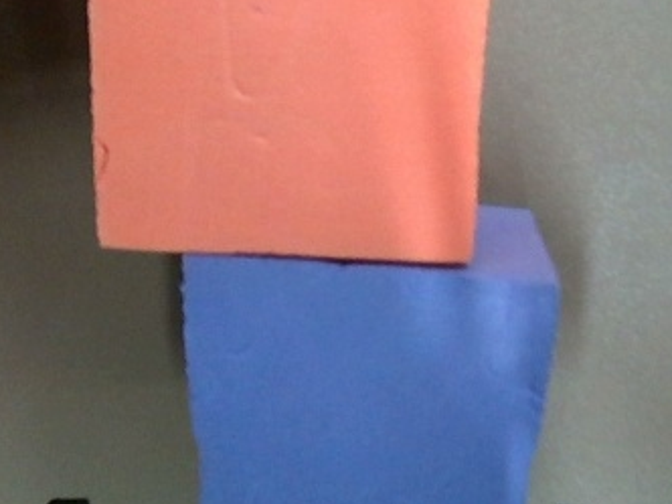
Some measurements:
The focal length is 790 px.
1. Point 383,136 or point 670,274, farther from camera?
point 670,274
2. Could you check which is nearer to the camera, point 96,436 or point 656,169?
point 656,169
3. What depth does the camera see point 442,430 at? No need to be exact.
13 centimeters
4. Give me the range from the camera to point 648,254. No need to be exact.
18 centimeters
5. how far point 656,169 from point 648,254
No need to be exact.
2 centimeters
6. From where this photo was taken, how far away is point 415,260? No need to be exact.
12 centimeters
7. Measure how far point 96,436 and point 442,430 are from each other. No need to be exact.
11 centimeters
